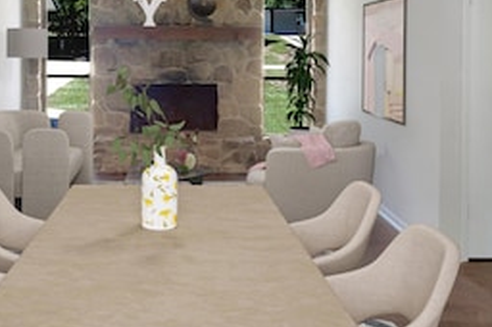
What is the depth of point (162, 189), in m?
2.820
